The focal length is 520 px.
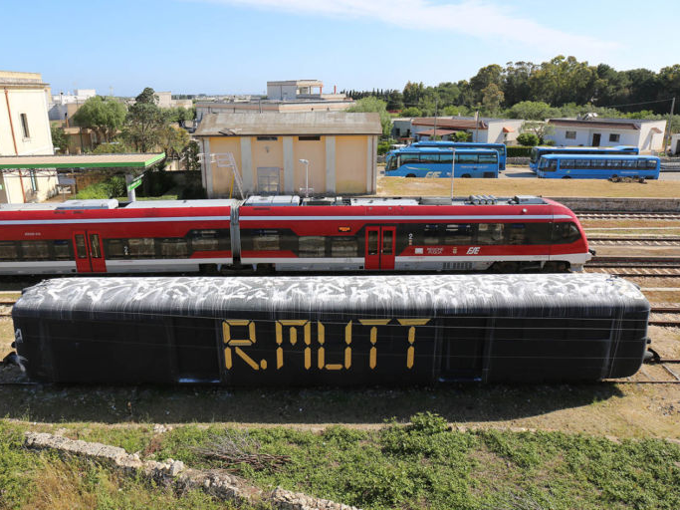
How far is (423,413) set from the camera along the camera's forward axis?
1134 cm

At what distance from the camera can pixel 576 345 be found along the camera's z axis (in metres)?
12.1

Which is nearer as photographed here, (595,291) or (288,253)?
(595,291)

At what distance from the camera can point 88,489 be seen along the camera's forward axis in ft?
29.9

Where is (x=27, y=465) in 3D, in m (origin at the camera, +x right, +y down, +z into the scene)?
(-5.87, 3.95, 9.57)

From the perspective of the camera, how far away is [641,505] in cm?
879

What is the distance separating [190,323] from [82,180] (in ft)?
98.1

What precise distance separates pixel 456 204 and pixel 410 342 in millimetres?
9533

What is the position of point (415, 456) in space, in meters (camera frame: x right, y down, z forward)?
(1.45, 3.88, 9.96)

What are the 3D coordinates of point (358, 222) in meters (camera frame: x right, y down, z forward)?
(0.72, -1.23, 19.66)

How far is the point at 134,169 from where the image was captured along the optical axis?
1265 inches

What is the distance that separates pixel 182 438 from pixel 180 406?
1565mm

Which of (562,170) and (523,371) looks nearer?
(523,371)

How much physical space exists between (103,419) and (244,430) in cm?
338

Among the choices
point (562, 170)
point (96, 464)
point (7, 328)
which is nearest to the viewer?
point (96, 464)

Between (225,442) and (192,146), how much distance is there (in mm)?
40975

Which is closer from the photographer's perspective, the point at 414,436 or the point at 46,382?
the point at 414,436

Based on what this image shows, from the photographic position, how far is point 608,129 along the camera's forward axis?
6791 cm

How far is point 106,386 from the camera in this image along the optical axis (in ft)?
41.7

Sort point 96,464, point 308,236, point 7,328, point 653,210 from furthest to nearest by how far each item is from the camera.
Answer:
point 653,210, point 308,236, point 7,328, point 96,464

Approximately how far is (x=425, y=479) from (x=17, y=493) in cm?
722

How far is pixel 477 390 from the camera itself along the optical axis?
1258 cm

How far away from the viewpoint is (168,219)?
1957 cm
